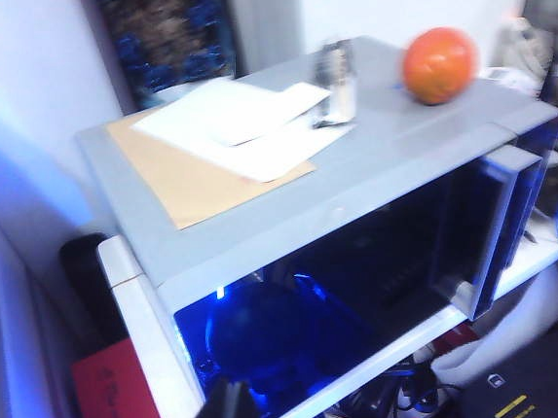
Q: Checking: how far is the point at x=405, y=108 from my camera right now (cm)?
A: 49.2 cm
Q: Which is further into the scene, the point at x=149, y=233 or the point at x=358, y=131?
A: The point at x=358, y=131
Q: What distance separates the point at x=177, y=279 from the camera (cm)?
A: 32.7 cm
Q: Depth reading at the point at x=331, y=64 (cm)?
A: 56.8 cm
